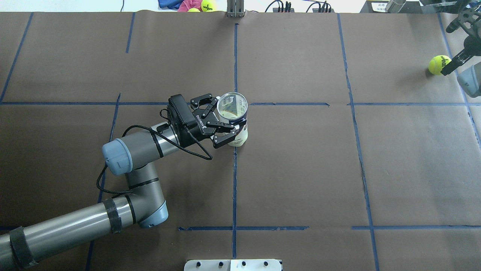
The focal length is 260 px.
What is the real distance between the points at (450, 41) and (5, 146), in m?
1.59
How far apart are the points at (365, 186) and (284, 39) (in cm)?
59.1
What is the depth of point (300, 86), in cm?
92.7
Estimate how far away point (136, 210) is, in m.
0.62
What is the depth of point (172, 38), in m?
0.99
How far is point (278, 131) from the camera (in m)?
0.86
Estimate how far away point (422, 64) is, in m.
0.96
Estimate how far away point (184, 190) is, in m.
0.79
